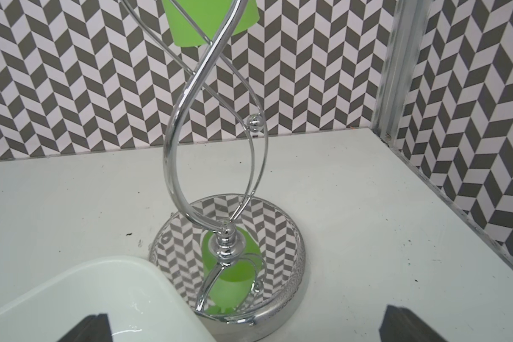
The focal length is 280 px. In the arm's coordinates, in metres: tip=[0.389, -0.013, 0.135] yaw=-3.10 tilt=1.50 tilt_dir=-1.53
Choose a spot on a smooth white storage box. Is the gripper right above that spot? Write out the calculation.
Smooth white storage box: pixel (82, 290)
Spot straight below the gripper: below the picture
Error right in the picture ≈ -0.102 m
Error up in the picture ≈ 0.064 m
Picture right, in the arm's axes = (cos(yaw), sin(yaw)) = (cos(-3.10), sin(-3.10)) = (-0.999, -0.042)
Picture up, in the arm's axes = (-sin(yaw), cos(yaw)) = (0.042, -0.999)
Move = error right · picture right + error up · picture up = -0.102 · (-0.999, -0.042) + 0.064 · (0.042, -0.999) = (0.105, -0.060) m
New position = tip + move = (0.389, -0.013) + (0.105, -0.060) = (0.494, -0.073) m
Distance to move = √(0.105² + (-0.060)²) = 0.121 m
Lined up (within 0.02 m)? 0.121 ≥ 0.02, so no
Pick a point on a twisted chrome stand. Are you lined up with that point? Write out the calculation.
Twisted chrome stand: pixel (225, 246)
Spot straight below the gripper: below the picture
Error right in the picture ≈ -0.008 m
Error up in the picture ≈ 0.118 m
Picture right, in the arm's axes = (cos(yaw), sin(yaw)) = (cos(-3.10), sin(-3.10)) = (-0.999, -0.042)
Picture up, in the arm's axes = (-sin(yaw), cos(yaw)) = (0.042, -0.999)
Move = error right · picture right + error up · picture up = -0.008 · (-0.999, -0.042) + 0.118 · (0.042, -0.999) = (0.013, -0.118) m
New position = tip + move = (0.389, -0.013) + (0.013, -0.118) = (0.402, -0.131) m
Distance to move = √(0.013² + (-0.118)²) = 0.119 m
Lined up (within 0.02 m)? 0.119 ≥ 0.02, so no
